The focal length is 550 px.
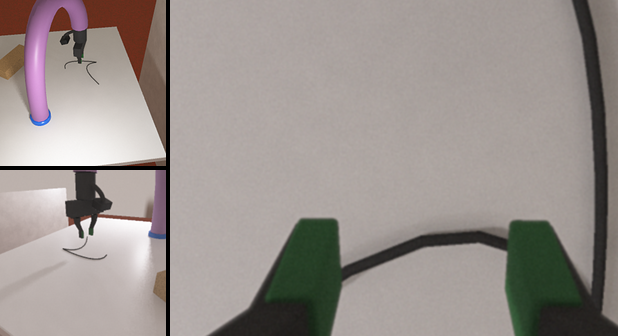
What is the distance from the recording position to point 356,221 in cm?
18.5

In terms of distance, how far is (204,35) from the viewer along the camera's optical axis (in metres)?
0.16

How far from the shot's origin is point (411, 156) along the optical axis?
17.4cm

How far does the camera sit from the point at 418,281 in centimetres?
19.5

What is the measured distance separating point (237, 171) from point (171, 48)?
4.3 centimetres

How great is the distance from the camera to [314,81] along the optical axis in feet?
0.54

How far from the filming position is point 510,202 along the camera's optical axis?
0.590ft

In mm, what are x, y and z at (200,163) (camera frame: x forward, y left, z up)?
(179, 62, 2)

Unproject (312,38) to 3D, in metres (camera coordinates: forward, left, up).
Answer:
(0.160, 0.024, 0.038)

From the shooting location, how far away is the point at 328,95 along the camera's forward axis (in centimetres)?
16.7

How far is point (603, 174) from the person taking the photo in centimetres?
16.9

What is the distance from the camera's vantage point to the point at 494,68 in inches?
6.34

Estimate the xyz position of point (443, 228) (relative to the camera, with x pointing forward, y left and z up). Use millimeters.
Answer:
(185, -17, -20)
